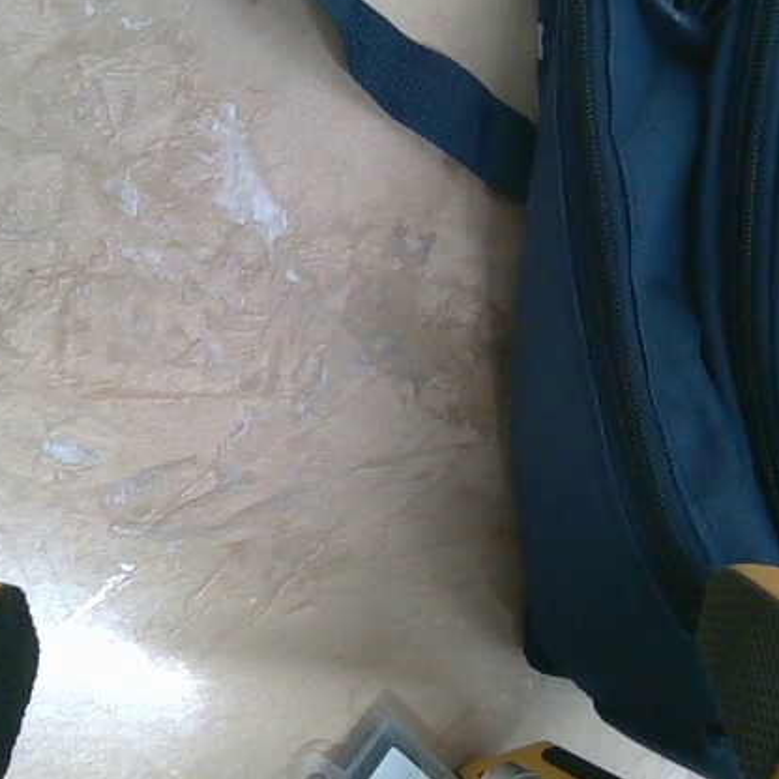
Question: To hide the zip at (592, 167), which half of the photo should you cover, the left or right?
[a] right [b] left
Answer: [a]

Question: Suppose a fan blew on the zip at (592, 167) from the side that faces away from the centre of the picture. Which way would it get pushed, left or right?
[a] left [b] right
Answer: [a]

